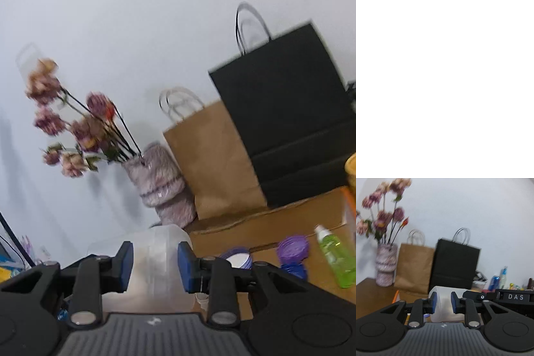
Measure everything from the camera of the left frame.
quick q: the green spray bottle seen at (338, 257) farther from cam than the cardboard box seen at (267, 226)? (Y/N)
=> N
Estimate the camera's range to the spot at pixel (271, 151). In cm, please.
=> 46.4 cm
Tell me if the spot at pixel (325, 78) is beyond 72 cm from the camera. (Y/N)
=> N
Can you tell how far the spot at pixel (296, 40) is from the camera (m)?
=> 0.349 m
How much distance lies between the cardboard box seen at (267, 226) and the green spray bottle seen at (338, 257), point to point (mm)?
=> 146 mm
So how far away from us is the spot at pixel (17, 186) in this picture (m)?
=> 1.254 m
